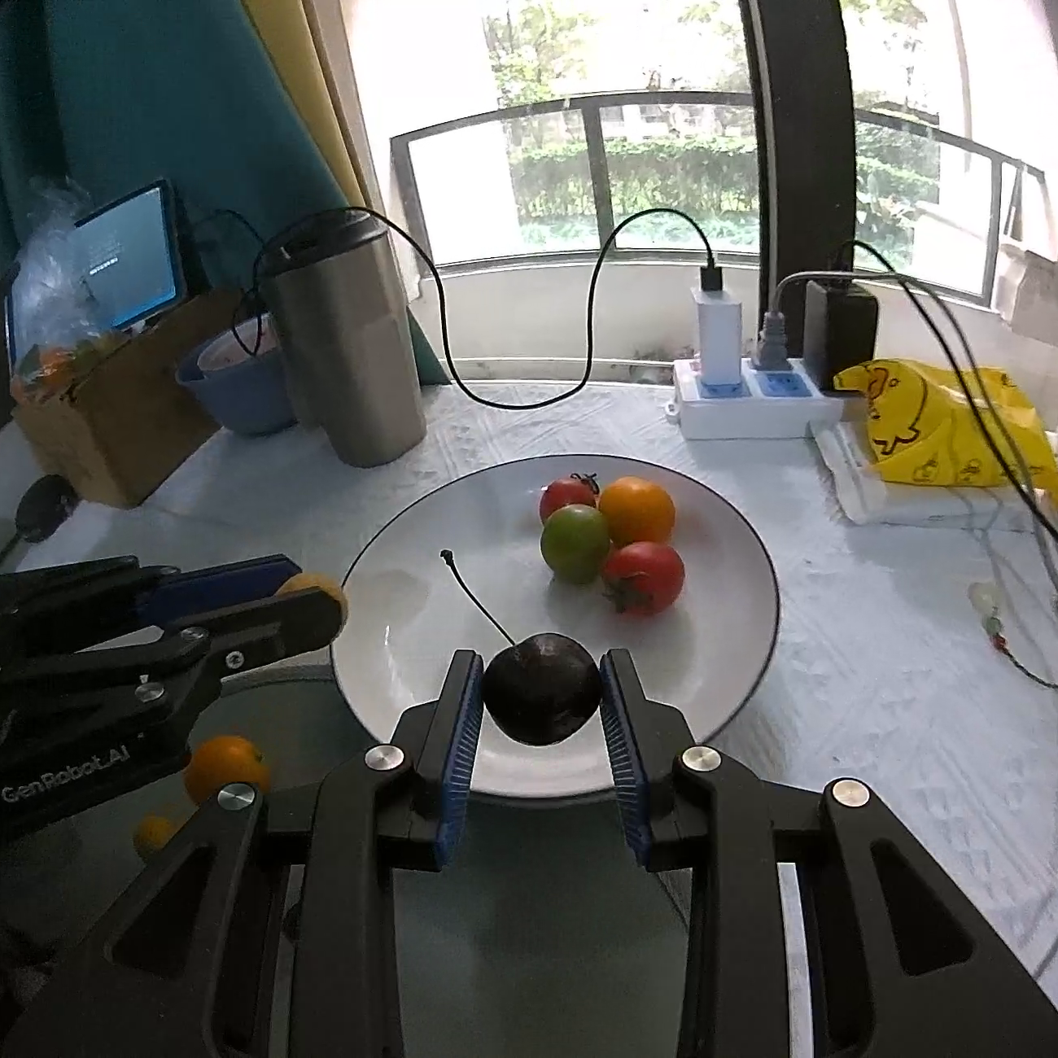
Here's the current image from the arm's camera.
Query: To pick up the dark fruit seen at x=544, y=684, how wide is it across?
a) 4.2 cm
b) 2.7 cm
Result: b
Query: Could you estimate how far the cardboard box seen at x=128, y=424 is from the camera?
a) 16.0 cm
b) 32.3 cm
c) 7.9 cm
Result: b
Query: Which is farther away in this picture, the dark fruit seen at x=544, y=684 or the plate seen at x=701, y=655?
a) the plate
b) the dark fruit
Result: a
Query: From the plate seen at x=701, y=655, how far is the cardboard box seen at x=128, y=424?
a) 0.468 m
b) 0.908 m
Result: a
